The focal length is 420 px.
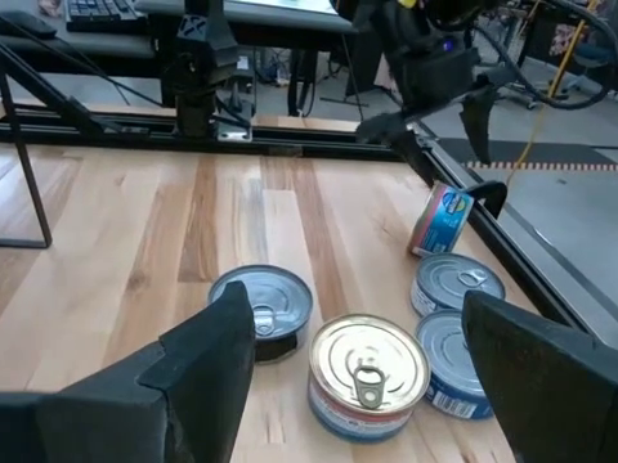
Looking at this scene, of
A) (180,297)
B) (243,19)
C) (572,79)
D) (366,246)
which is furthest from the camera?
(572,79)

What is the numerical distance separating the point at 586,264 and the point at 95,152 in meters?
2.266

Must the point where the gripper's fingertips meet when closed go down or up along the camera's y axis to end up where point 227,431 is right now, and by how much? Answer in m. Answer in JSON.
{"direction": "down", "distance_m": 0.021}

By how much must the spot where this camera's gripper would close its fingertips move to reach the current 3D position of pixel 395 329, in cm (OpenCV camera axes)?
(5.2, 5.6, 20.7)

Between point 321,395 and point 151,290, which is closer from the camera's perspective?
point 321,395

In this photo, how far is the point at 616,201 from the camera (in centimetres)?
270.3

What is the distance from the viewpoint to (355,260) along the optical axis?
45.6 centimetres

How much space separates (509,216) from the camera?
7.831 feet

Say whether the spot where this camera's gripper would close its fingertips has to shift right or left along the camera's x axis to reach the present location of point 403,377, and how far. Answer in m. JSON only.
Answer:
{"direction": "right", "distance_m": 0.050}

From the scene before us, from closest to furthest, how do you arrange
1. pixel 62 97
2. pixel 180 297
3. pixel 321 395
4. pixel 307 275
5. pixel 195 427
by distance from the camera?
pixel 195 427 < pixel 321 395 < pixel 180 297 < pixel 307 275 < pixel 62 97

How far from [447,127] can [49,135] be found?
3.330m

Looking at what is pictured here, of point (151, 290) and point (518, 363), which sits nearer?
point (518, 363)

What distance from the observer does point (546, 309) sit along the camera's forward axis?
0.411 m

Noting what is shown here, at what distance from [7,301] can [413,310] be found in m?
0.357

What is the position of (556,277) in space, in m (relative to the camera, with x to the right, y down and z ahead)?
(1.185, 0.218, 1.937)

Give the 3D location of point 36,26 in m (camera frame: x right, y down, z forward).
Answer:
(-0.497, -0.375, 0.775)

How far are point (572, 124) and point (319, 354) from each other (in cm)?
478.2

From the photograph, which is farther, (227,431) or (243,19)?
(243,19)

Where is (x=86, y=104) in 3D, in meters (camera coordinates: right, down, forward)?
(-0.381, -0.218, 0.729)

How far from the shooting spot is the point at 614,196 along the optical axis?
2.781 metres

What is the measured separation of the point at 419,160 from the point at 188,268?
0.276 meters

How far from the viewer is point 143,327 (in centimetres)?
34.8

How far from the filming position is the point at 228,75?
597mm

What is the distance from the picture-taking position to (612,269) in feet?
6.711

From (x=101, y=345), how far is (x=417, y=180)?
48.6cm

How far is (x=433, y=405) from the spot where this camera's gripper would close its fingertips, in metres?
0.247

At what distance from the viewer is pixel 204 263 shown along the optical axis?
423 millimetres
